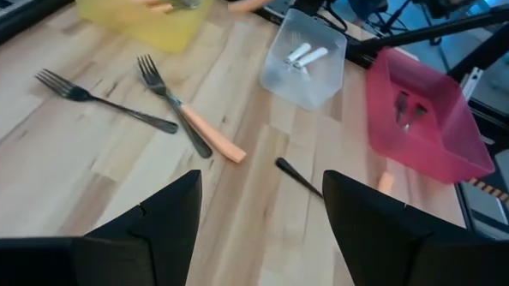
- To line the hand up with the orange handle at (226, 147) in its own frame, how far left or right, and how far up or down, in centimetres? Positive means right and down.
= -2.5, 8.4
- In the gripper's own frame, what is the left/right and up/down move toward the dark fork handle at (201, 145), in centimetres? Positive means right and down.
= -5.8, 8.3
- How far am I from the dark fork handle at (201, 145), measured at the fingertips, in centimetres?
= 26.1
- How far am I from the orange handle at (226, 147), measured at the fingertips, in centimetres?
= 25.4
